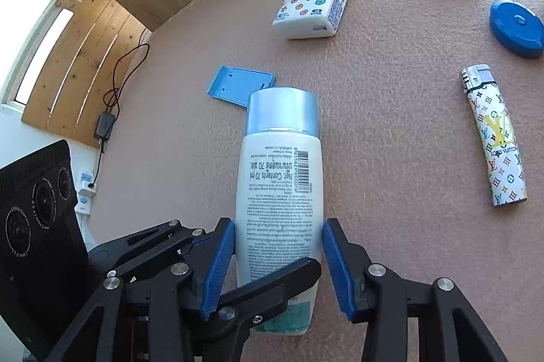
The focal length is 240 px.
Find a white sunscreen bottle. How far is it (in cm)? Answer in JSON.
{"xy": [279, 198], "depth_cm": 11.7}
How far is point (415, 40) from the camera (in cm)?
13.1
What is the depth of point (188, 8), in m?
0.421
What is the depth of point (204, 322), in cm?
6.6
